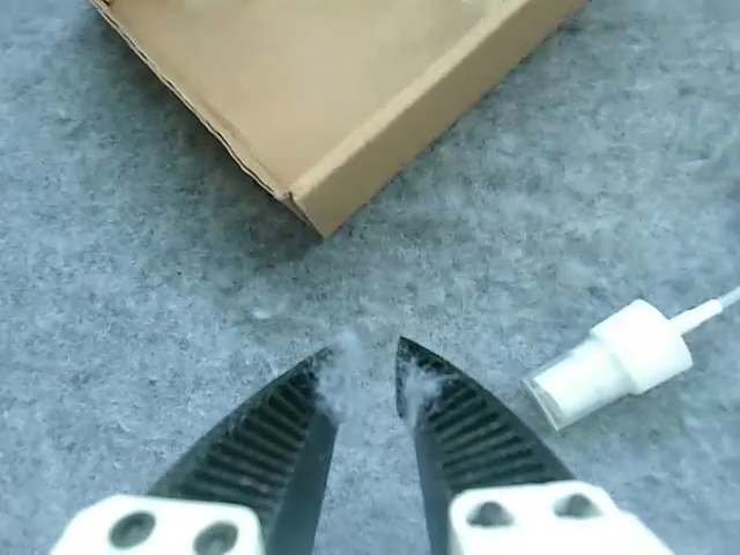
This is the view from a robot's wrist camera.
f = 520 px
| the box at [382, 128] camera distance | 0.140 m |
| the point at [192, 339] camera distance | 0.181 m |
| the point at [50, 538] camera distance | 0.174 m |
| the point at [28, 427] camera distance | 0.183 m |
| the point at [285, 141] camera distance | 0.190 m |
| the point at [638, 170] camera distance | 0.171 m |
